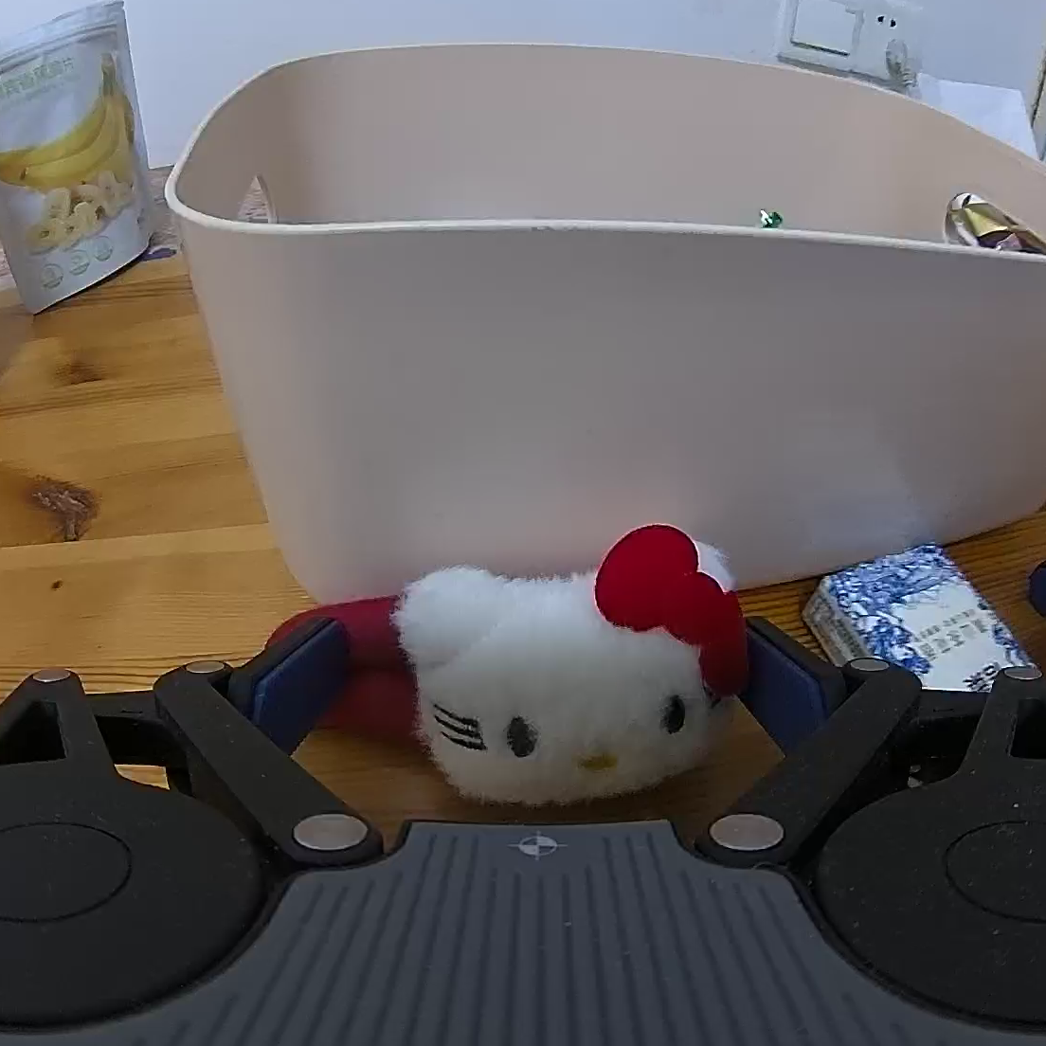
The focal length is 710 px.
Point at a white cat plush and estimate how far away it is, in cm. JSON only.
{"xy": [575, 695], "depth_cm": 12.1}
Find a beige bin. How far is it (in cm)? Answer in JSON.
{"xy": [637, 369], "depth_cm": 11.9}
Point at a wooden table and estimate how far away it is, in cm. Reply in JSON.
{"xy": [21, 501], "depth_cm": 20.7}
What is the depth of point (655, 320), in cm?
11.2
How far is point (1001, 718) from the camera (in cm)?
7.3
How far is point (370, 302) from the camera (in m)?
0.103
